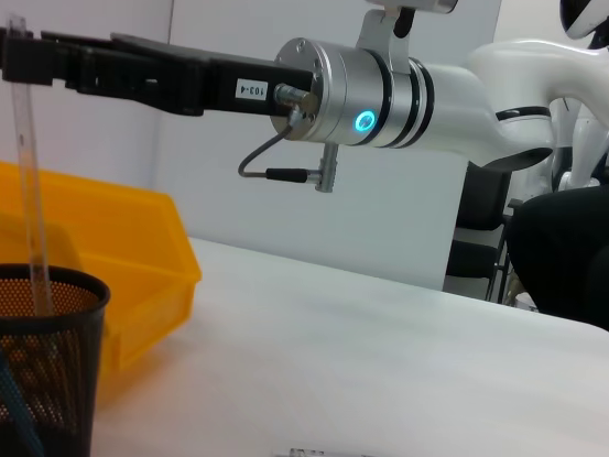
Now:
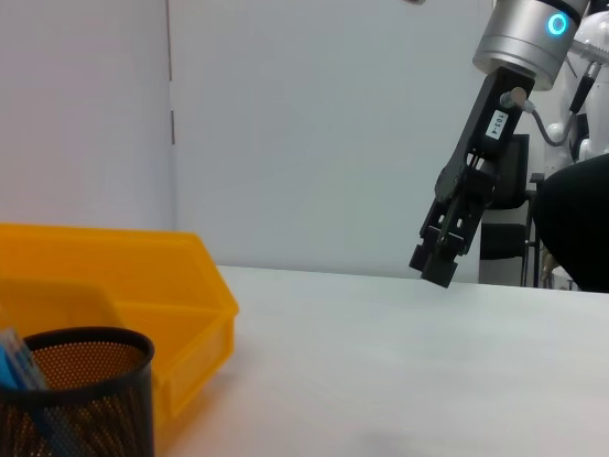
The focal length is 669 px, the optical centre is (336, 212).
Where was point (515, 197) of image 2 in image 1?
[491, 220]
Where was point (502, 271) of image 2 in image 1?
[467, 288]
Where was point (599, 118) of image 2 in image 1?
[584, 153]
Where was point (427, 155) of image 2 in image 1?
[412, 158]
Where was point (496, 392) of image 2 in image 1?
[442, 394]
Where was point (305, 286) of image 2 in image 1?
[272, 269]
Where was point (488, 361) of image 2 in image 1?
[440, 365]
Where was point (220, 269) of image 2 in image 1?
[192, 239]
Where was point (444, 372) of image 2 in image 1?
[395, 369]
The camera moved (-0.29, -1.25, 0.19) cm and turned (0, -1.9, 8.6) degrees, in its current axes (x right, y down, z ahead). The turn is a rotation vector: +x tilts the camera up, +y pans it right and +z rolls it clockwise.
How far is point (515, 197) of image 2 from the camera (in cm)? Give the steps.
In image 1: (491, 220)
Lens distortion: small
Without the rotation = (491, 220) rotated by (0, 1.9, -8.6) degrees = (514, 195)
Shift in y = 195 − 197 = -2 px, too small to triangulate
Depth ≈ 281.0 cm
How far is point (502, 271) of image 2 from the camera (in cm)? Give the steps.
In image 1: (467, 288)
Lens distortion: small
Without the rotation = (467, 288) rotated by (0, 1.9, -8.6) degrees = (500, 266)
Shift in y = 266 − 271 = -5 px, too small to triangulate
Depth ≈ 280.3 cm
